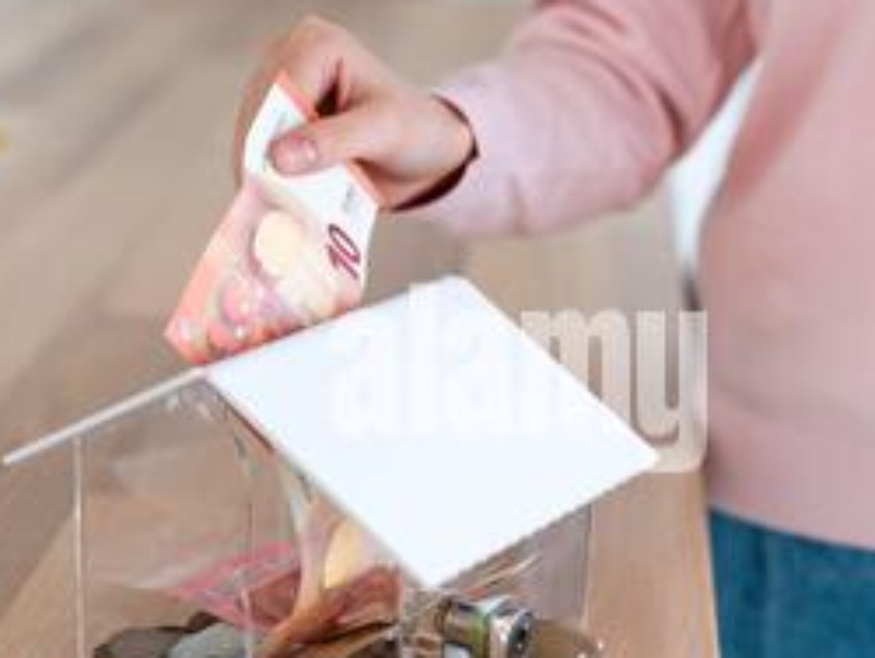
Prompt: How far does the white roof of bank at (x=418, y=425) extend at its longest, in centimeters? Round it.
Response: 19 cm

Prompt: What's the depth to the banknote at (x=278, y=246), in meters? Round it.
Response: 1.05 m

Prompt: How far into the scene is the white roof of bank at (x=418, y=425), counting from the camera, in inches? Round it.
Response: 41 in

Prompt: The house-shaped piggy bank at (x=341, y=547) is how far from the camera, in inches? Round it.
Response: 41 in

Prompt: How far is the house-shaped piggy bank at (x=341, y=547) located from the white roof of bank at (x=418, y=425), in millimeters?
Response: 44 mm

